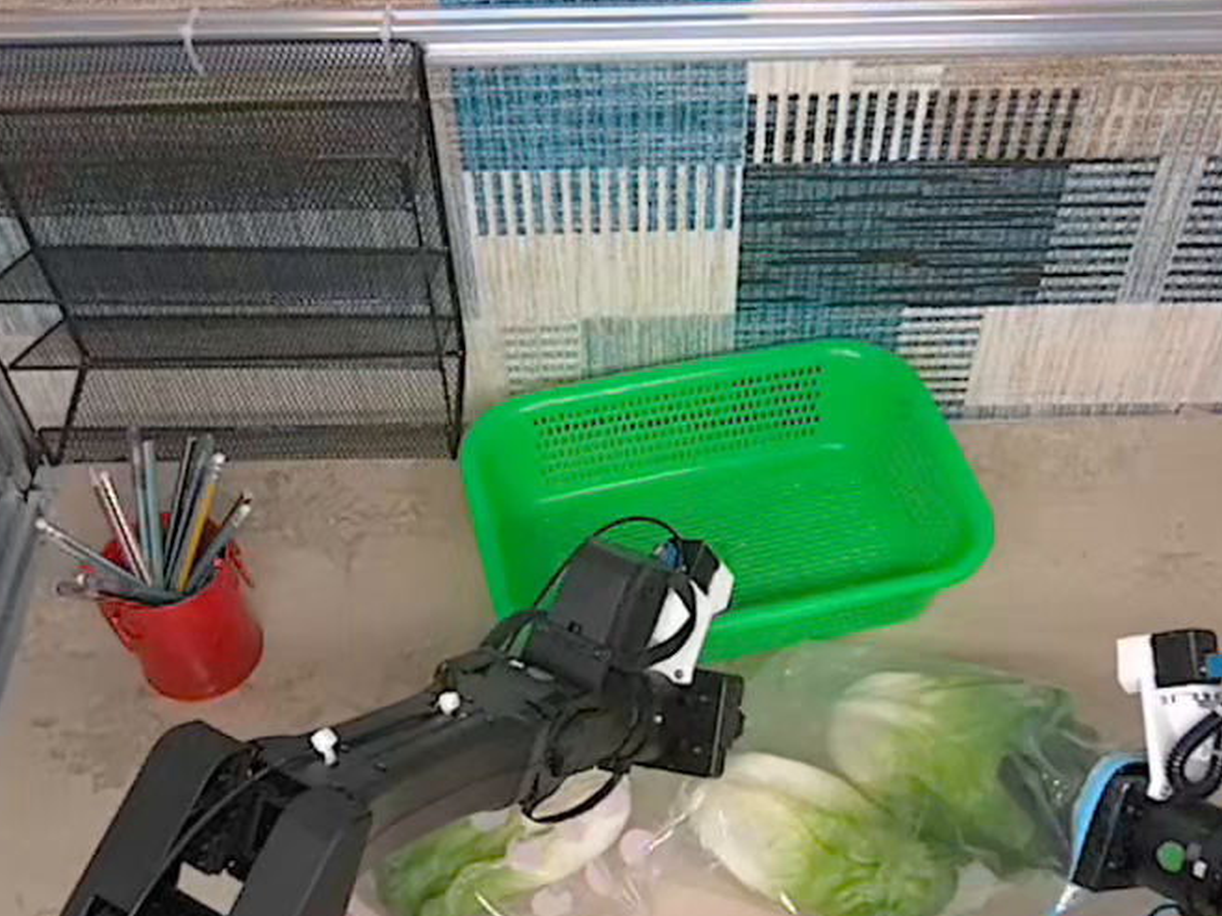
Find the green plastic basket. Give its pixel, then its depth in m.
(814, 483), 1.190 m
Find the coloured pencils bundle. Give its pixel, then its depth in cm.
(188, 542), 102.3 cm
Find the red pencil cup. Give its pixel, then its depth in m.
(201, 644), 1.060 m
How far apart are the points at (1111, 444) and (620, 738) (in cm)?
61.4
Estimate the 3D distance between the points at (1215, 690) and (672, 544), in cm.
33.0
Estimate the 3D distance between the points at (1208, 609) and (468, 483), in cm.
59.0
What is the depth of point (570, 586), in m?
0.790
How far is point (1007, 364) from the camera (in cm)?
122.7
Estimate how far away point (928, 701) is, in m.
0.889
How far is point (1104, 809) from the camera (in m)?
0.740
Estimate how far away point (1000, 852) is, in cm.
83.7
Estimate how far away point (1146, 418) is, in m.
1.261
